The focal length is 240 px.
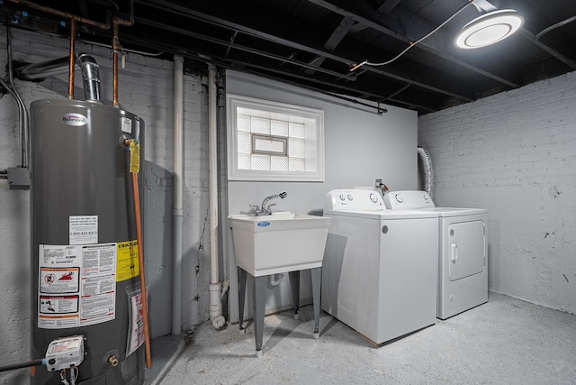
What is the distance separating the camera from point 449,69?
8.02 feet

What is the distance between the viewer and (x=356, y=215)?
6.01ft

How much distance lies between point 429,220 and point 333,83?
147cm

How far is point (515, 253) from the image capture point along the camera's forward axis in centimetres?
243

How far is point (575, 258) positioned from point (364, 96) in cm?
240

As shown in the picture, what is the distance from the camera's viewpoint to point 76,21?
1.32 m

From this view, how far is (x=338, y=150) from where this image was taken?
2494mm

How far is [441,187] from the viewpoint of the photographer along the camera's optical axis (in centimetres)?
306

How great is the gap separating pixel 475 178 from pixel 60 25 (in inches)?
149

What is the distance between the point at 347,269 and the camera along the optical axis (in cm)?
191

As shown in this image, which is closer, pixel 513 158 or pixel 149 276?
pixel 149 276

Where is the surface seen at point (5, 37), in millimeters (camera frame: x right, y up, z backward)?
(-1656, 909, -1421)

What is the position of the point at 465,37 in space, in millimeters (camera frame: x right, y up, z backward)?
(1067, 929, -1453)

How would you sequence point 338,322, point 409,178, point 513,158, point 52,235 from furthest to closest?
point 409,178
point 513,158
point 338,322
point 52,235

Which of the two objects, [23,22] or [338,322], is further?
[338,322]

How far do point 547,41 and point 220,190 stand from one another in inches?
107

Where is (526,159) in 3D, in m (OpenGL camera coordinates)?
(2.31, 0.32, -2.35)

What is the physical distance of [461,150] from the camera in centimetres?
284

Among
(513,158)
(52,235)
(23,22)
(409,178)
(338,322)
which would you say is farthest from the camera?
(409,178)

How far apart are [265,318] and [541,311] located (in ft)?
8.00

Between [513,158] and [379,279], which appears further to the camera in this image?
[513,158]

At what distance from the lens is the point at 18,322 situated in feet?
4.68

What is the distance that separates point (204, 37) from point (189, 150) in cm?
80
